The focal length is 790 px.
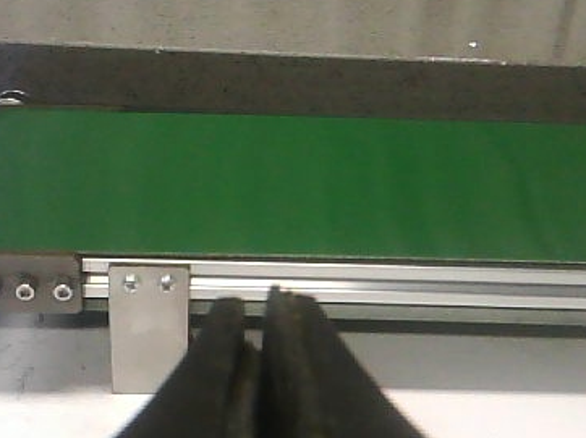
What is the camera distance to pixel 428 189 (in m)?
0.395

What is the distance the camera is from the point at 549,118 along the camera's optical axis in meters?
0.526

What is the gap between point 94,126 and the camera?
433 millimetres

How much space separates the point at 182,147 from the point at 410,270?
0.483 ft

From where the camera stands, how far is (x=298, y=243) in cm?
34.6

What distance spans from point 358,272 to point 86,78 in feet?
0.814

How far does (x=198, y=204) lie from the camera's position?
1.212ft

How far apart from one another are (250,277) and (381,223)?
0.228 feet

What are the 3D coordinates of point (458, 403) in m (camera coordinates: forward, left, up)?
(0.372, -0.076, -0.084)

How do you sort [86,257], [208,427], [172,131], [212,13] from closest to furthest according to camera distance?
[208,427] → [86,257] → [172,131] → [212,13]

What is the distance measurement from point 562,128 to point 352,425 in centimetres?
42.0

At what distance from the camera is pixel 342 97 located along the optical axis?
51.1 cm

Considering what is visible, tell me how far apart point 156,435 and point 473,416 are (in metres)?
0.308

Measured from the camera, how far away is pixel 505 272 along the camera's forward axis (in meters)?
0.344

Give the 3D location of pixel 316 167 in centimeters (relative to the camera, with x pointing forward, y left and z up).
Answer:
(40.9, -1.2, 2.7)

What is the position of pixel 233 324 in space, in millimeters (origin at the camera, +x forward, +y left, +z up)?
(114, 8, -15)

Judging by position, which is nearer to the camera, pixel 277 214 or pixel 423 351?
pixel 277 214

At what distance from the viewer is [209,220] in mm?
357

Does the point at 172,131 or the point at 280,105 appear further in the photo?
the point at 280,105

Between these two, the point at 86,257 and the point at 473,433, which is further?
the point at 473,433

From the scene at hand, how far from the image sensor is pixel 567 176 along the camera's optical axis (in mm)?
416

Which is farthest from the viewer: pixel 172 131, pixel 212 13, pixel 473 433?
pixel 212 13

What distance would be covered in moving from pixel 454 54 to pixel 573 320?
213mm
